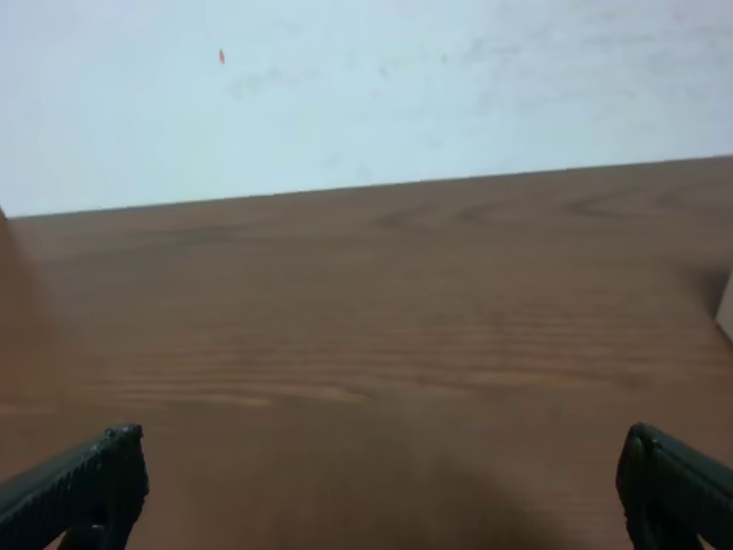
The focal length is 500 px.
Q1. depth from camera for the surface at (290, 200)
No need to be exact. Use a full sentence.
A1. The z-distance from the camera to the surface at (290, 200) is 61cm.

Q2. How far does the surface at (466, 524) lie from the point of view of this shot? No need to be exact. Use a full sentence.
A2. The surface at (466, 524) lies at roughly 25cm from the camera.

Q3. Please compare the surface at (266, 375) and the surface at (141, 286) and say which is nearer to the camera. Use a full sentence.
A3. Between the surface at (141, 286) and the surface at (266, 375), the nearer to the camera turns out to be the surface at (266, 375).

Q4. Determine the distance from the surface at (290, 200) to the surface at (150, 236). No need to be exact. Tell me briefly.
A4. Straight-line distance, the surface at (290, 200) to the surface at (150, 236): 17cm.

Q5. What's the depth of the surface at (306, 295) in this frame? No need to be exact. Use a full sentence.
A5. The surface at (306, 295) has a depth from the camera of 44cm.

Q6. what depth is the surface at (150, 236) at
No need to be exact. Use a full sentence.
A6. From the lens, the surface at (150, 236) is about 57cm away.

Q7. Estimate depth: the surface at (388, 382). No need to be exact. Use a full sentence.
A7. Looking through the camera, the surface at (388, 382) is about 34cm away.

